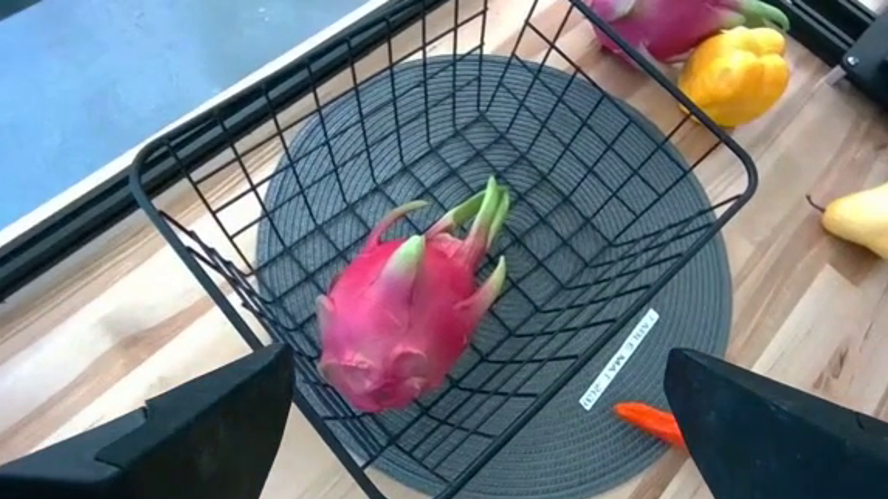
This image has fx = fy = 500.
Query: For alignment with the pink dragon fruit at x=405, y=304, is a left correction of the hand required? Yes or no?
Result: Yes.
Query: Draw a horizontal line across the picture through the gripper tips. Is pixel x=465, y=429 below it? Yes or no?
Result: Yes.
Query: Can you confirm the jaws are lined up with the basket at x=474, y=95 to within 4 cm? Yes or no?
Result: No.
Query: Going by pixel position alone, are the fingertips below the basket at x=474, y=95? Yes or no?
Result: Yes.
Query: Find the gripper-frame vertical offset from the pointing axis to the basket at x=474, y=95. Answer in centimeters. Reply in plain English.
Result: The up/down offset of the basket at x=474, y=95 from the tool axis, in the end effector's frame, is 6.0 cm up.
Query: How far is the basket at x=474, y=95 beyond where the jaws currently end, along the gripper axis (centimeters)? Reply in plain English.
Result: Measured along the approach axis, the fingertips are short of the basket at x=474, y=95 by 37.0 cm.
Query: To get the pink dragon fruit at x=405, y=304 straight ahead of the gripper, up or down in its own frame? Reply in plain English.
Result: To aim directly at the pink dragon fruit at x=405, y=304, the end effector must shift, in its own frame, down.
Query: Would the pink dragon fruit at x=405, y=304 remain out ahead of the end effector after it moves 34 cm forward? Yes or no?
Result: No.
